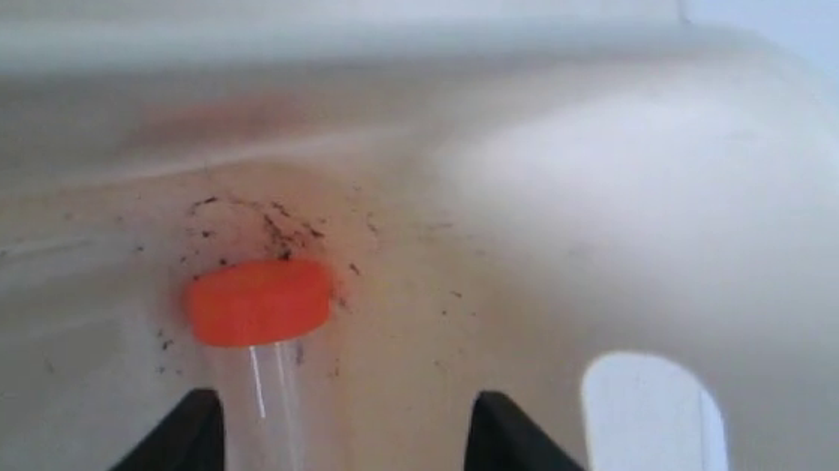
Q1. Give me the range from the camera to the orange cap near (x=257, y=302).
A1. 0.173 meters.

